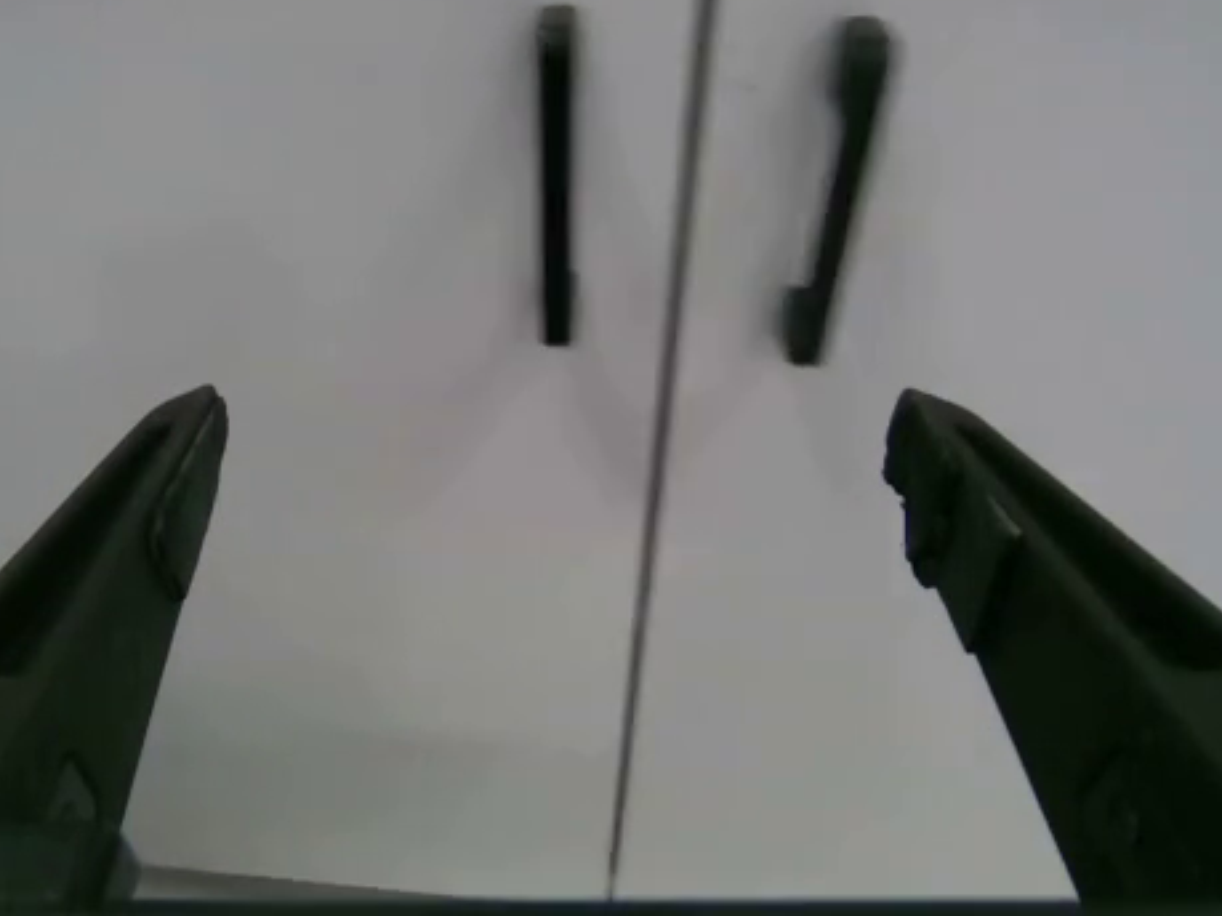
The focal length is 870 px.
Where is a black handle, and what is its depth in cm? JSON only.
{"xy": [863, 38], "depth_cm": 21.8}
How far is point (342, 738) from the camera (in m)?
0.476
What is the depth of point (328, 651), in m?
0.432
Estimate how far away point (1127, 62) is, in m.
0.225
